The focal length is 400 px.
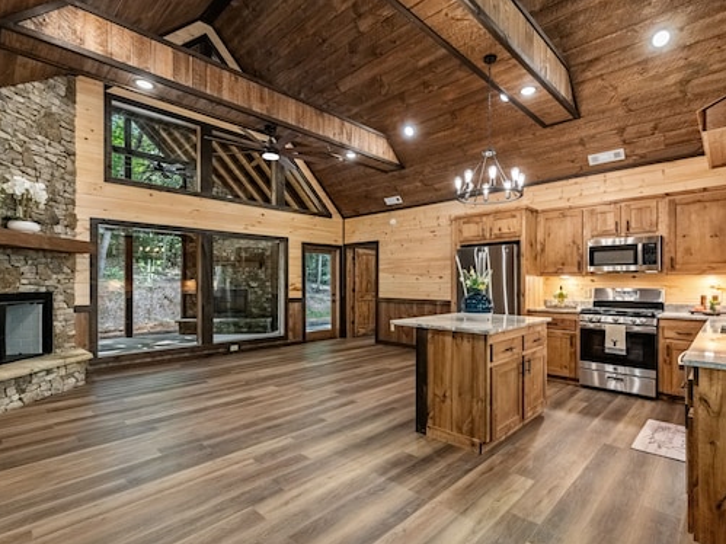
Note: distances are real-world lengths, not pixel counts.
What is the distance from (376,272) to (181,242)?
4141 millimetres

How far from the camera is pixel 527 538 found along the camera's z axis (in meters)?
1.93

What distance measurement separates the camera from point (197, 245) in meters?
6.75

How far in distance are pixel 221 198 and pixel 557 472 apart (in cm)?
622

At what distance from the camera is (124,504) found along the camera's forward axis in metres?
2.33

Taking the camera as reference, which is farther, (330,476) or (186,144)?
(186,144)

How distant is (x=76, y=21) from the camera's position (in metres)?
3.58

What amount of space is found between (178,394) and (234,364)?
1.54m

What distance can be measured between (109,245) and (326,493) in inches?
282

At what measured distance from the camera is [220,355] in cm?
670

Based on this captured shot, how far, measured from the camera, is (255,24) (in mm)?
5687

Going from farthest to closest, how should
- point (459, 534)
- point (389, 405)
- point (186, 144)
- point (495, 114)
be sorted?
point (186, 144)
point (495, 114)
point (389, 405)
point (459, 534)

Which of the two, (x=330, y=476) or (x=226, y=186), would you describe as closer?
(x=330, y=476)

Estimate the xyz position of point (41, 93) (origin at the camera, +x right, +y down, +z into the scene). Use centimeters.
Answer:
(-385, -214, 498)

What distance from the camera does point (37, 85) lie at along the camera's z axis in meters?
4.92

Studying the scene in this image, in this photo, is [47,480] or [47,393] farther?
[47,393]

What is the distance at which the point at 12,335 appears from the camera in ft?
15.5

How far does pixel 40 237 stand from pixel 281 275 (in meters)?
3.85

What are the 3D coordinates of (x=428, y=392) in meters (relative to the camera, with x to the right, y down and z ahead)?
(0.56, 1.01, 3.30)

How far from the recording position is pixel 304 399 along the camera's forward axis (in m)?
4.24

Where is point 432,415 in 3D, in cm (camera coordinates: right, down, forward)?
(59, 119, 324)

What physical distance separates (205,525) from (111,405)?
268cm

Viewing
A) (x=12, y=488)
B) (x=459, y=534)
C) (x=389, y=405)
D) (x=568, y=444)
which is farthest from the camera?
(x=389, y=405)
